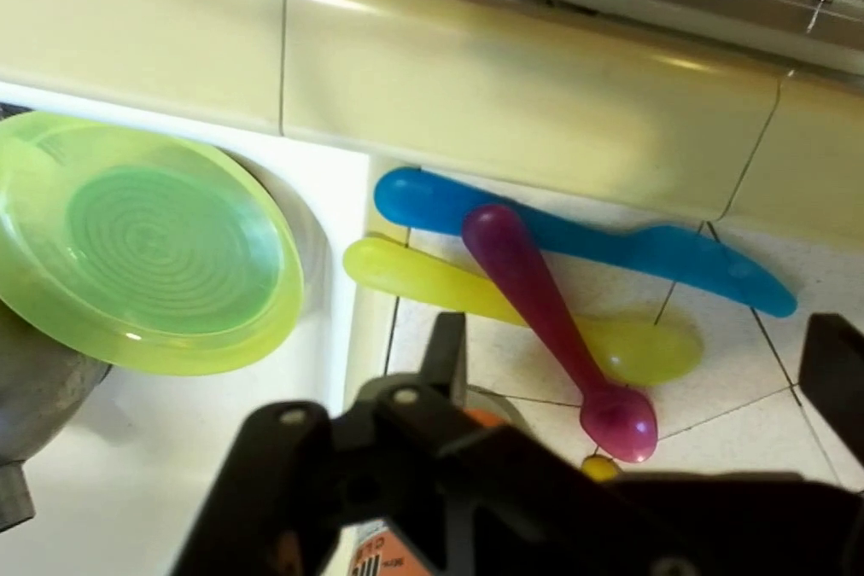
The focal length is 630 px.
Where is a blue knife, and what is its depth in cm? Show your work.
Location: (595, 248)
Edge pixels: (375, 186), (786, 285)
Apparent size = √((786 - 375)² + (285 - 186)²) = 423 px
Actual size ≈ 16.5 cm
Distance from the camera = focal length · actual size / apparent size = 630 · 16.5 / 423 = 24.6 cm
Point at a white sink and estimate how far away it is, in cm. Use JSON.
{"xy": [178, 439], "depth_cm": 54.7}
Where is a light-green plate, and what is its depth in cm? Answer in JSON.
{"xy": [173, 242], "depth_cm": 37.5}
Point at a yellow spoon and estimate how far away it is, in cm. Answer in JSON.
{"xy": [433, 281], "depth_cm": 24.5}
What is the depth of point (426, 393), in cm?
11.8
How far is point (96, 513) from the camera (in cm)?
58.7
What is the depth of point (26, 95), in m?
0.20
